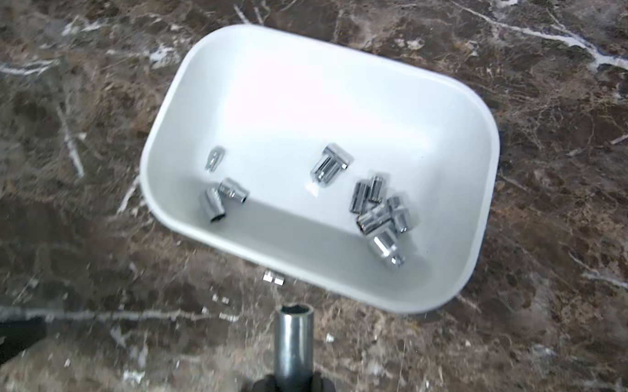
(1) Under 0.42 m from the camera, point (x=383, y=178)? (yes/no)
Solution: yes
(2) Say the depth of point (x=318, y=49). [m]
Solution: 0.258
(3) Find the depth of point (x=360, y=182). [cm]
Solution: 27.6
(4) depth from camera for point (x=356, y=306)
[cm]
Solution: 25.8
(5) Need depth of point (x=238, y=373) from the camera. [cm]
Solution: 24.4
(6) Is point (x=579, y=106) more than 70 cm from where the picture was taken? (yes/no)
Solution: no
